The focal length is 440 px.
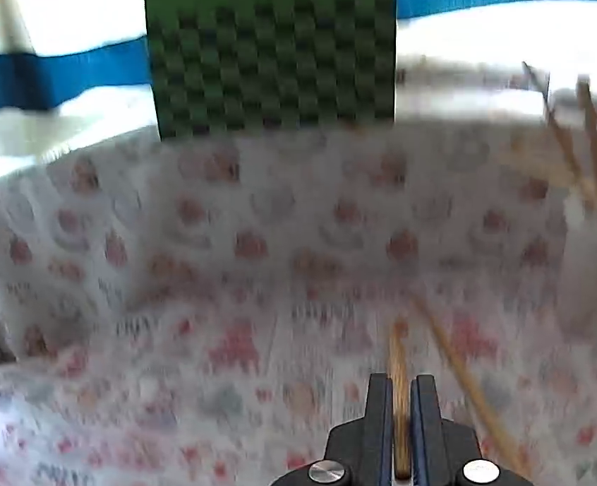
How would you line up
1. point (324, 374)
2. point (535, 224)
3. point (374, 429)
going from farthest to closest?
point (535, 224), point (324, 374), point (374, 429)

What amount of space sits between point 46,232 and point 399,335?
0.344 metres

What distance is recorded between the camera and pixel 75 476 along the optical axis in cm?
23.1

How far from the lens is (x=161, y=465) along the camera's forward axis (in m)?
0.231

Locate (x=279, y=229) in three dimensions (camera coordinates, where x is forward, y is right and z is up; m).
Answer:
(0.368, -0.016, 0.012)

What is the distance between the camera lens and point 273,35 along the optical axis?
0.270 metres

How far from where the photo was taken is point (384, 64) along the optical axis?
0.277 metres

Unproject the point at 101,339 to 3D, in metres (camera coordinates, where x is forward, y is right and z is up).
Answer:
(0.380, -0.193, -0.086)

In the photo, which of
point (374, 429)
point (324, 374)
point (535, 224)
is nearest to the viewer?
point (374, 429)

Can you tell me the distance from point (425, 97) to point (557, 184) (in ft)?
0.474

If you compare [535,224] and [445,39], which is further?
[445,39]

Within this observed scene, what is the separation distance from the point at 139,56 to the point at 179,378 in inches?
10.78

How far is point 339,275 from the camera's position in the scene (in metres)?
0.390

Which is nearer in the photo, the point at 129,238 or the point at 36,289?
the point at 129,238

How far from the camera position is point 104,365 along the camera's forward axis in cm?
34.2

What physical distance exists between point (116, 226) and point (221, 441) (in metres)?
0.216

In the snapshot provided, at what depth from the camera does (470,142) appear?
0.323 metres

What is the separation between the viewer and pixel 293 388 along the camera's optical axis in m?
0.279

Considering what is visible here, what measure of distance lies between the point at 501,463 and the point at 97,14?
17.65 inches

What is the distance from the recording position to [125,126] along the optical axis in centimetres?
35.8

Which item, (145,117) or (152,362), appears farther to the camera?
(145,117)

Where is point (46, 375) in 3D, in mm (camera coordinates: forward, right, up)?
(347, -245, -115)

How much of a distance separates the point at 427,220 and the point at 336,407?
0.596 ft
